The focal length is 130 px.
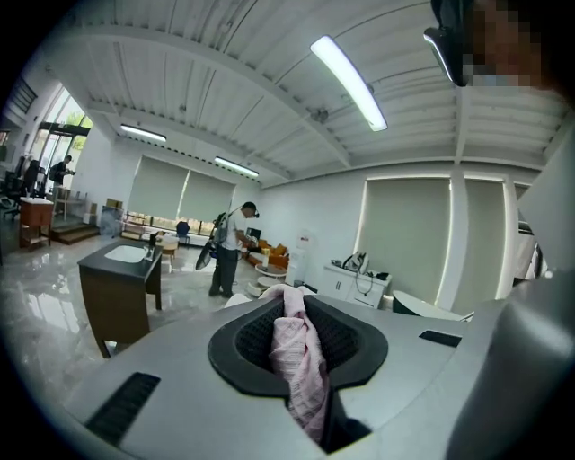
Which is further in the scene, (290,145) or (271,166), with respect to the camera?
(271,166)

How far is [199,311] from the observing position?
133.9cm

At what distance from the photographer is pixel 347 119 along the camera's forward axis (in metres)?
1.60

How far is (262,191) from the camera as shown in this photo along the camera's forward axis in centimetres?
513.6

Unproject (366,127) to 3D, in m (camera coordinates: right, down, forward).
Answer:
(1.095, -1.548, 1.622)

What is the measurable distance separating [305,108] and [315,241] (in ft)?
8.52

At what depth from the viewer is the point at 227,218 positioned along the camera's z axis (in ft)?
5.71

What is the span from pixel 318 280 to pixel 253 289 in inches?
57.72

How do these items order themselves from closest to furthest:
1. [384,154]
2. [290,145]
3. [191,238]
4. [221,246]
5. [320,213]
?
[221,246]
[384,154]
[290,145]
[320,213]
[191,238]

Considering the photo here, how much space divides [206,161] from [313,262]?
4.44m

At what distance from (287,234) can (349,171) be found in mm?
2341

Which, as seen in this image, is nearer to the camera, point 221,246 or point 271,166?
point 221,246

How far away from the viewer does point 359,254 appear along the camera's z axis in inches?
80.76

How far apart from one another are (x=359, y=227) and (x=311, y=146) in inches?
74.47

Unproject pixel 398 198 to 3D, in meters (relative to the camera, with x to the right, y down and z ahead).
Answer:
(1.900, -0.574, 2.080)

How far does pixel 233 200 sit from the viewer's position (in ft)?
14.71

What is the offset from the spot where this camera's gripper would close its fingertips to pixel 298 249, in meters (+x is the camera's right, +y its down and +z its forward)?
(0.118, 0.391, 2.953)

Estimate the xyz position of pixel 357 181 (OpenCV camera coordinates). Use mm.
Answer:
(1369, -1047, 2683)

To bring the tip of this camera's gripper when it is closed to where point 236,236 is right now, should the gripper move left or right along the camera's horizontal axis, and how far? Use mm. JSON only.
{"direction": "left", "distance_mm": 781}

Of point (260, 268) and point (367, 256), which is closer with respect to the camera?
point (367, 256)

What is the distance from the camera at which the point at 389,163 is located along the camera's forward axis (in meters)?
2.01

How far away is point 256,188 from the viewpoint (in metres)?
4.99

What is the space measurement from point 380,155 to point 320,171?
4.726 ft

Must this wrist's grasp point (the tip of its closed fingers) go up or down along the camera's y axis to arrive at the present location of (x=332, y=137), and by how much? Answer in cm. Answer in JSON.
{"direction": "up", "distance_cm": 162.0}

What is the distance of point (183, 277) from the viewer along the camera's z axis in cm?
200.4

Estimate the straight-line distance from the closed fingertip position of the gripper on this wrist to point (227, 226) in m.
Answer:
1.84

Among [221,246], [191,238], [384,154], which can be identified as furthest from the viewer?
[191,238]
